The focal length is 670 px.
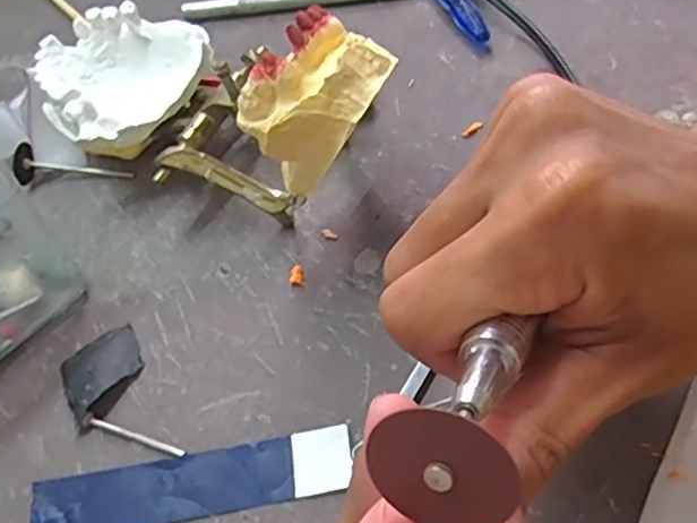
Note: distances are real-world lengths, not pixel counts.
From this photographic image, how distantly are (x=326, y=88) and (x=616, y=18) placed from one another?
178mm

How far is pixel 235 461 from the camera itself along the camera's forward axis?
8.80 inches

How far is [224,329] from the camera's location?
25.3 centimetres

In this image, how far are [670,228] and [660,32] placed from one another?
212 millimetres

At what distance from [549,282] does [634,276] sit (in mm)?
19

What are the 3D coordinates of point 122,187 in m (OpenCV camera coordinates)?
(-0.095, -0.031, 0.297)

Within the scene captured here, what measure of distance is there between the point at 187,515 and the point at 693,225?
173mm

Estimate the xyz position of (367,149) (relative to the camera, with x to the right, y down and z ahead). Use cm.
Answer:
(0.8, -4.8, 28.9)

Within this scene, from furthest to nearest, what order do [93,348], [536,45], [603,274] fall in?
[536,45] > [93,348] > [603,274]

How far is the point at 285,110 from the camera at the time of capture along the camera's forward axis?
0.21m

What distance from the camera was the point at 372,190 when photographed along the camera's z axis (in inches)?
10.84

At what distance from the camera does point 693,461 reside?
0.666ft

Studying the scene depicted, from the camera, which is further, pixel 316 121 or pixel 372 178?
pixel 372 178

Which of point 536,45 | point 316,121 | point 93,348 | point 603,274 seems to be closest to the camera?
point 603,274

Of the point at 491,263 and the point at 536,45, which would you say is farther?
the point at 536,45

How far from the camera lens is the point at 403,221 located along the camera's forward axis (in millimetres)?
266

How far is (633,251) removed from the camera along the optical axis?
5.12 inches

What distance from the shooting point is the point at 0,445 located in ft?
0.80

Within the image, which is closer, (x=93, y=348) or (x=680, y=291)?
(x=680, y=291)

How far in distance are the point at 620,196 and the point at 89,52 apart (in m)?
0.25

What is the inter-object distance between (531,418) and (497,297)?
26 millimetres

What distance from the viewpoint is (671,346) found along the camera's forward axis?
14.3cm

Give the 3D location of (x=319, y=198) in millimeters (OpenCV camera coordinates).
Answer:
(-11, -26, 278)
